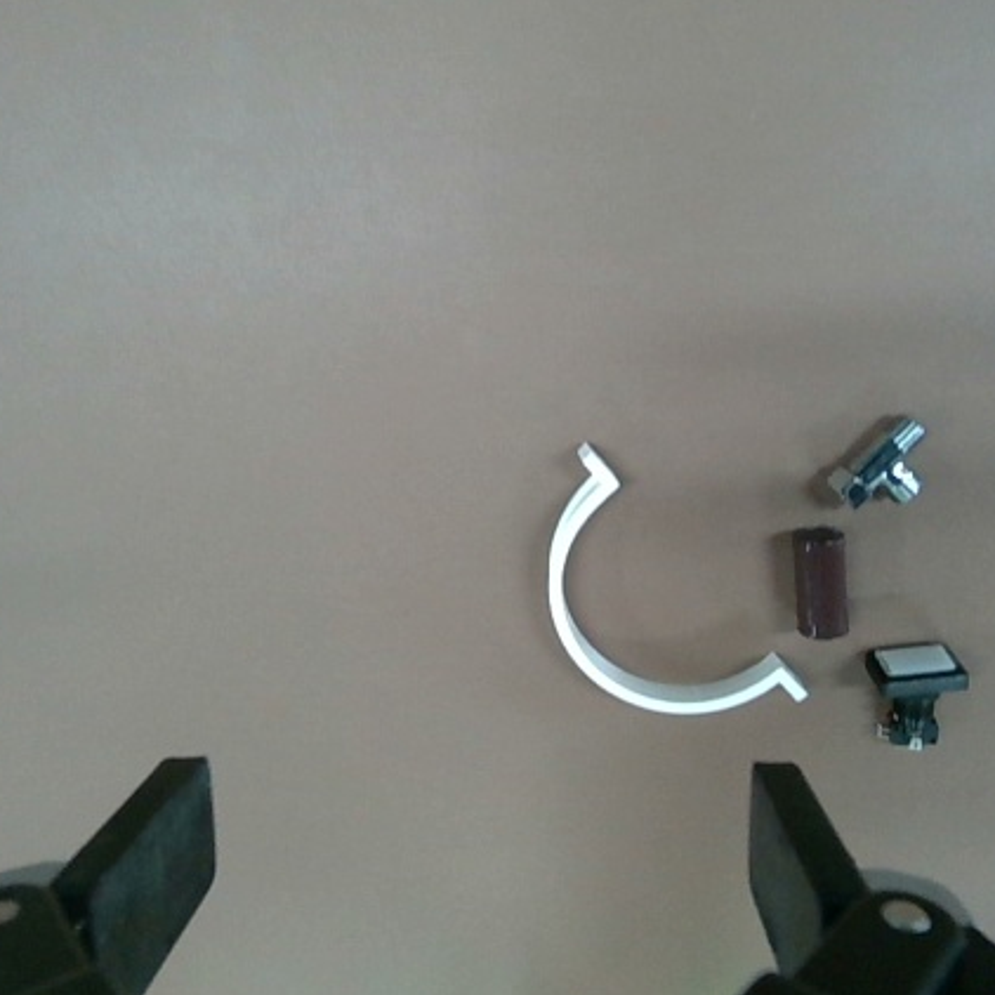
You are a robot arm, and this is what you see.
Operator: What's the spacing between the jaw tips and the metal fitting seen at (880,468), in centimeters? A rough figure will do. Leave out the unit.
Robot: 41
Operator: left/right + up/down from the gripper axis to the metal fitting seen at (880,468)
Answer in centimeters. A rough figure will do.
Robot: 20 right and 3 up
